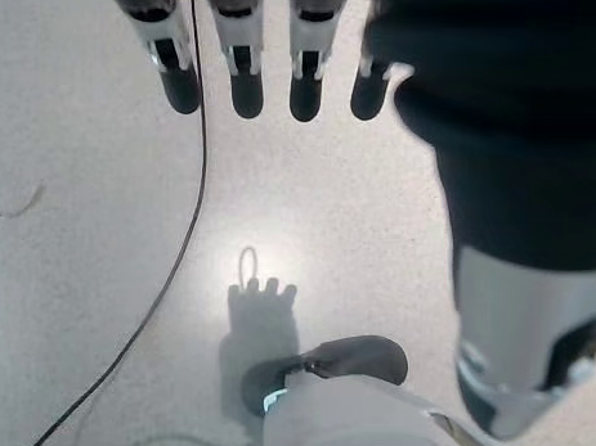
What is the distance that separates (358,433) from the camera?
232 mm

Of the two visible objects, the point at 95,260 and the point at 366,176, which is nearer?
the point at 95,260

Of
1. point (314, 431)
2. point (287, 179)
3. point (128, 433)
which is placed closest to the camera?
point (314, 431)

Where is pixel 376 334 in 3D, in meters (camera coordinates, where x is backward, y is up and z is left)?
(-0.481, -0.136, -0.095)

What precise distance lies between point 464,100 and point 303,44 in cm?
12.4

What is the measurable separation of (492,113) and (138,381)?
1.567 feet

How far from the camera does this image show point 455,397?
468mm

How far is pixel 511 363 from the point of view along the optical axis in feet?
0.304

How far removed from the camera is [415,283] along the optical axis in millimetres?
507

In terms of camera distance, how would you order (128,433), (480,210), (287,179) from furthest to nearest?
(287,179), (128,433), (480,210)

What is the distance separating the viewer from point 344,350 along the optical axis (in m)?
0.460

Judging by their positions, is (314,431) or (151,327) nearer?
(314,431)

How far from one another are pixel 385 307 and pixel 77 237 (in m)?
0.388

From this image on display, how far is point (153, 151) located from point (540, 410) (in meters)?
0.521

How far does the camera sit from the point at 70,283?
0.470 metres

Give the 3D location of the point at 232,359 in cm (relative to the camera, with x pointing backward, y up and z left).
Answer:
(-45.9, -16.0, 7.7)

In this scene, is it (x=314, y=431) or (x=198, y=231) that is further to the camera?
(x=198, y=231)

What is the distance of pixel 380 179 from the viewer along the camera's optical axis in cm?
55.0

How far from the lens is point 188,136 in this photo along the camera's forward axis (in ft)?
1.795

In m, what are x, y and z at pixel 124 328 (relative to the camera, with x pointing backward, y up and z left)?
(-0.460, -0.124, 0.204)

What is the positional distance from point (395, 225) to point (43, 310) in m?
0.442

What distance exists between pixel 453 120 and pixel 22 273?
541 millimetres

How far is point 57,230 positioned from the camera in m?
0.489
